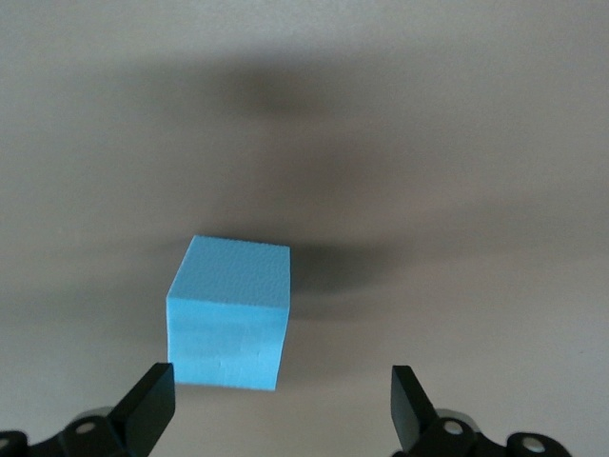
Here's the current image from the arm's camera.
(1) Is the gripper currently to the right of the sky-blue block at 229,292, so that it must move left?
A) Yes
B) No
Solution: A
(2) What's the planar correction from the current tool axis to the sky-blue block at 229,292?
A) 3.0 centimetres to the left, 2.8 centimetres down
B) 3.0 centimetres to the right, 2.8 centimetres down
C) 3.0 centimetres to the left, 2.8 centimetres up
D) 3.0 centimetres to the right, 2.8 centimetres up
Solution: C
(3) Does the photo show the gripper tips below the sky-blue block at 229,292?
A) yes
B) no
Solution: A
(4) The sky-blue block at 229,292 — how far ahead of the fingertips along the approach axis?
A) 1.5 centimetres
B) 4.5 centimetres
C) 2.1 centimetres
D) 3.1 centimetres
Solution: D
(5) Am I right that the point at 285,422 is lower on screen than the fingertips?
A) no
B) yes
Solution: B
